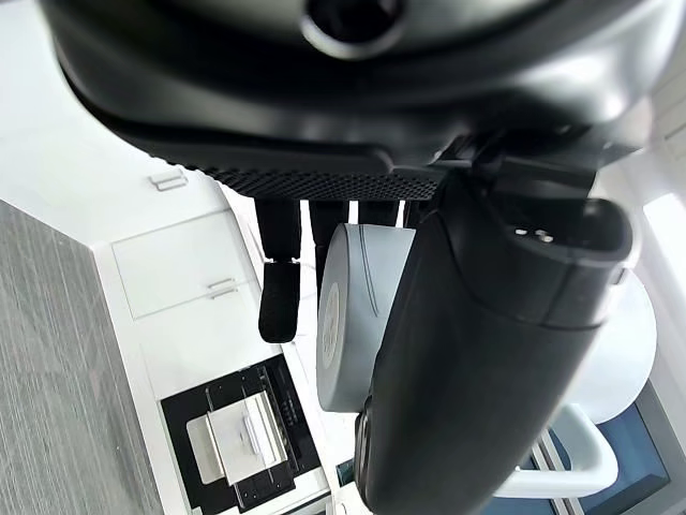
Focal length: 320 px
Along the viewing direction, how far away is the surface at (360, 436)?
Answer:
about 0.098 metres
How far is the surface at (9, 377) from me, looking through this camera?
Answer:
about 0.986 metres
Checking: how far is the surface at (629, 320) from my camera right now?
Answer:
about 0.120 metres
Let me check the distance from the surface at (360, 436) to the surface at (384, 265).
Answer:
about 0.053 metres
